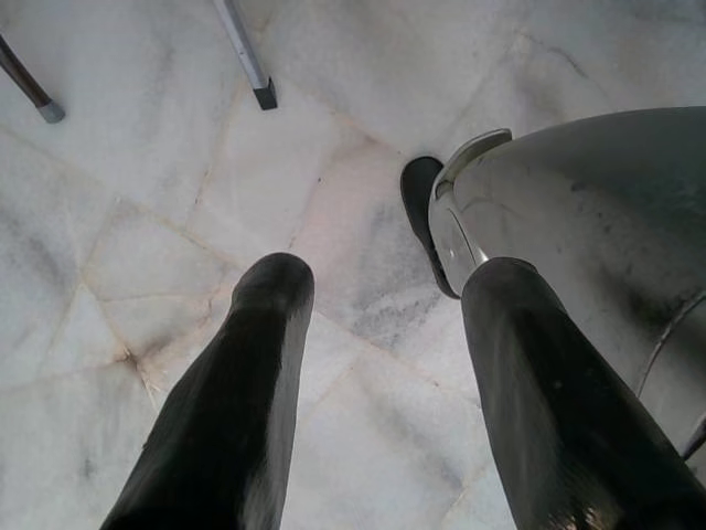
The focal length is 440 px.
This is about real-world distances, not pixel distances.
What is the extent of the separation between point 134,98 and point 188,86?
76 mm

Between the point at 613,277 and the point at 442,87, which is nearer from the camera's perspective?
the point at 613,277

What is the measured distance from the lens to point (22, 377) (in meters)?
0.68

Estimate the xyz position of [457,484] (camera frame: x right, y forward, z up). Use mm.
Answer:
(156, 648, -320)

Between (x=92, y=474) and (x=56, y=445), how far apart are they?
0.233ft

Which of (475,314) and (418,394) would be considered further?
(418,394)

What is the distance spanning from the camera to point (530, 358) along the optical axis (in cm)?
6.9

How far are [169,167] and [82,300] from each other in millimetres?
240

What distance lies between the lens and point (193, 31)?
1.821 feet

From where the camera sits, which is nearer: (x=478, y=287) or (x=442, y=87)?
(x=478, y=287)

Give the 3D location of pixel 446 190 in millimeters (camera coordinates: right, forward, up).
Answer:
(61, 287, 49)

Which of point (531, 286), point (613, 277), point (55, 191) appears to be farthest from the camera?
point (55, 191)

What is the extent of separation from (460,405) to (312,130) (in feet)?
1.40

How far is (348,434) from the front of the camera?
65.0 centimetres

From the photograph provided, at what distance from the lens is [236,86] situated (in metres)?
0.56

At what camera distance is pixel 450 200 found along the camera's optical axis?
269 millimetres

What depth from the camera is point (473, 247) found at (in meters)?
0.20

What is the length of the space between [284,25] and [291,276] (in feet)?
1.79

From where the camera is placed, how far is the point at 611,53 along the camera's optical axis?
52.1 cm

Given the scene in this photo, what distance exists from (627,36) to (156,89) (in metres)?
0.58

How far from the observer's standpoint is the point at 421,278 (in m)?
0.59

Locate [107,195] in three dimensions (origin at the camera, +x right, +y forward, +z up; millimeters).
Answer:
(-334, 608, 96)

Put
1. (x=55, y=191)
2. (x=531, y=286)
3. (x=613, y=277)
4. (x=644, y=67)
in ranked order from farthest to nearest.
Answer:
(x=55, y=191) → (x=644, y=67) → (x=613, y=277) → (x=531, y=286)
